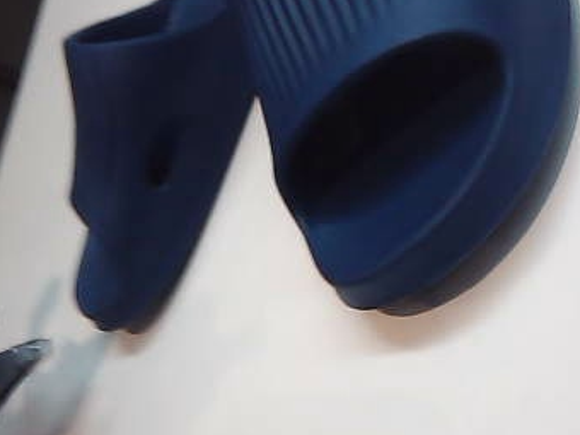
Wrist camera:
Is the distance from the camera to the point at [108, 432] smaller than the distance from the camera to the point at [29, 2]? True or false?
true

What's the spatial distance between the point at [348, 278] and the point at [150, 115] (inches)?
Looks like 6.5 inches.

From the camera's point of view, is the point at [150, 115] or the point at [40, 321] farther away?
That's the point at [40, 321].

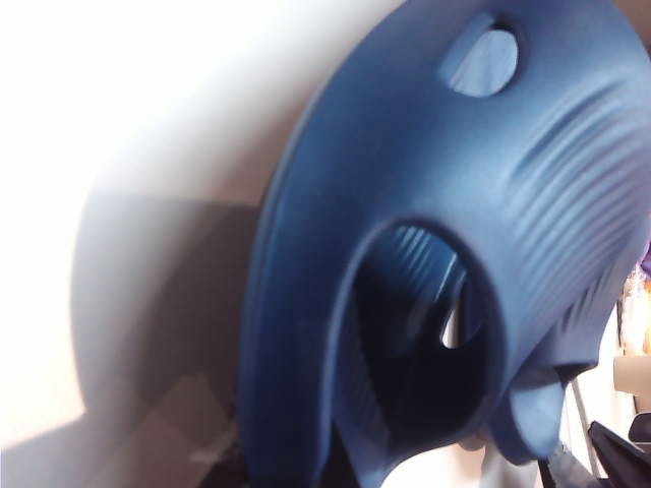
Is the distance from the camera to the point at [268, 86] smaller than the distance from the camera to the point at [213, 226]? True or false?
false

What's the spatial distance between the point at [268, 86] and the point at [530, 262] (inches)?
Looks like 3.8 inches.

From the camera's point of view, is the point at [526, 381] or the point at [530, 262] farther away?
That's the point at [526, 381].

